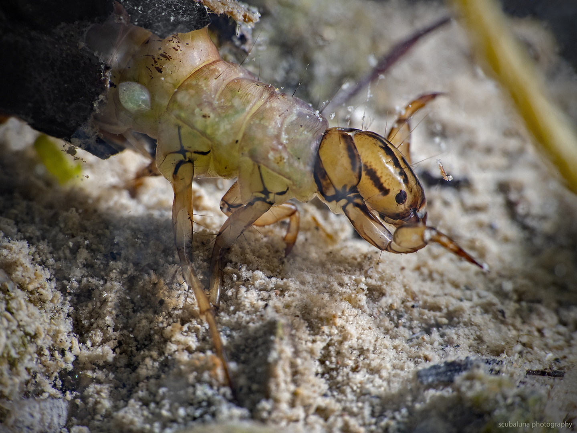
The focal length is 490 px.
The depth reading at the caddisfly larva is 1.5cm.
